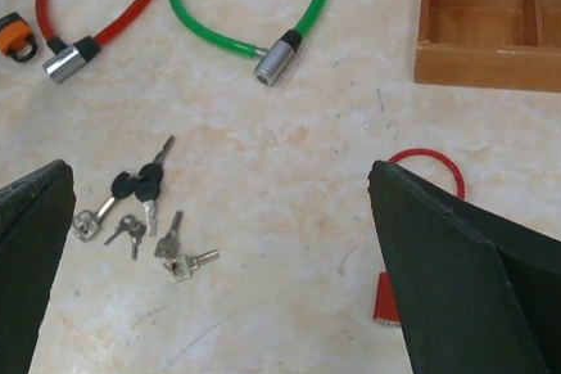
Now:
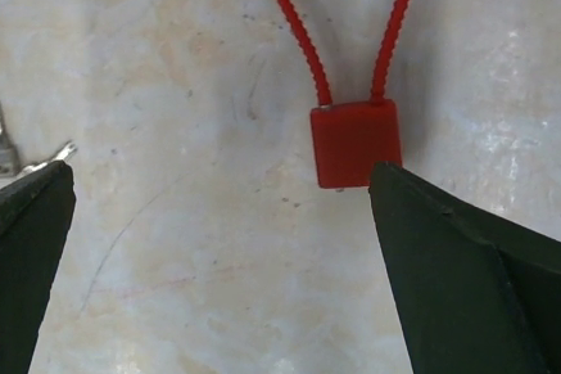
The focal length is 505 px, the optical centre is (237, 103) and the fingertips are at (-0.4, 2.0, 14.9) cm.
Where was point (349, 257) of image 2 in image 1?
out of view
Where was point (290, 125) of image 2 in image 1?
[362, 285]
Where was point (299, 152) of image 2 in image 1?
[363, 303]
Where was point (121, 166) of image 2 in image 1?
[243, 276]
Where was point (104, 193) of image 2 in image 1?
[223, 290]
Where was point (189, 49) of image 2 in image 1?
[316, 223]
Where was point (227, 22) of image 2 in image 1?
[344, 217]
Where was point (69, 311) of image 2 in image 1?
[151, 370]
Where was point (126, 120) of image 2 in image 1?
[260, 249]
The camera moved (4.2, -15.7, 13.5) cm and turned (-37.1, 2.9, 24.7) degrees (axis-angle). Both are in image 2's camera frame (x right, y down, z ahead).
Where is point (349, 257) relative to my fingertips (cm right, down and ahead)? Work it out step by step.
Same point in image 1: out of view, so can't triangulate
Depth by eye: about 22.0 cm
Right of the camera = (x - centre x) * depth / focal length = (349 - 237) * 22.0 / 505 = 4.9 cm
Down from the camera = (y - centre y) * depth / focal length = (257 - 103) * 22.0 / 505 = 6.7 cm
Offset = (right, down, depth) - fingertips = (4.9, 6.7, 22.0) - (-0.4, 2.0, 14.9) = (5.3, 4.7, 7.1) cm
If I closed now, would that point be between the fingertips? no
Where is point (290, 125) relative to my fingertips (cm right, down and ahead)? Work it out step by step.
Same point in image 1: (362, 285)
Lens distortion: small
Without the rotation = (362, 285) rotated by (37.1, -2.9, -24.7) degrees = (329, -109)
Shift in y = -109 - 125 = -234 px
Pixels from centre = -109 - 103 = -212 px
Depth = (focal length * move down - pixels from centre * move ahead) / shift = (505 * (-15.7) - (-212) * 13.5) / (-234) = (-7928.5 - (-2862)) / (-234) = -5066.5 / (-234) = 21.7 cm
Right of the camera = (x - centre x) * depth / focal length = (290 - 237) * 21.7 / 505 = 2.3 cm
Down from the camera = (y - centre y) * depth / focal length = (125 - 103) * 21.7 / 505 = 0.9 cm
Offset = (right, down, depth) - fingertips = (2.3, 0.9, 21.7) - (-0.4, 2.0, 14.9) = (2.7, -1.1, 6.8) cm
If I closed now, would that point be between the fingertips? no
